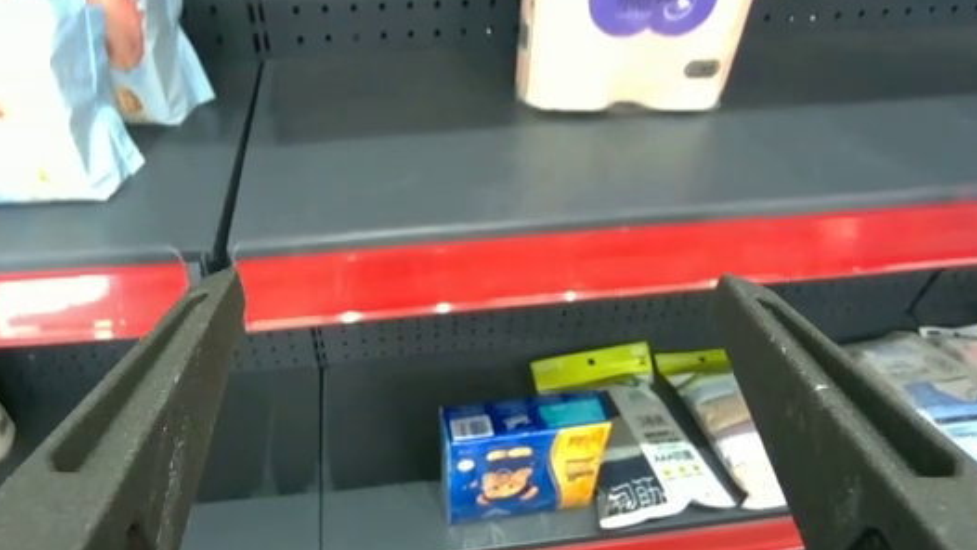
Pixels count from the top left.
What is the direct line distance between the similar white pack located at <628, 36> and the blue box located at <524, 445>? 36.3 cm
Is the blue box located at <524, 445>'s width under 20 cm? Write 1 for yes and 0 for no. 1
Which one is deeper in the image, the blue box located at <524, 445> or the similar white pack located at <628, 36>? the blue box
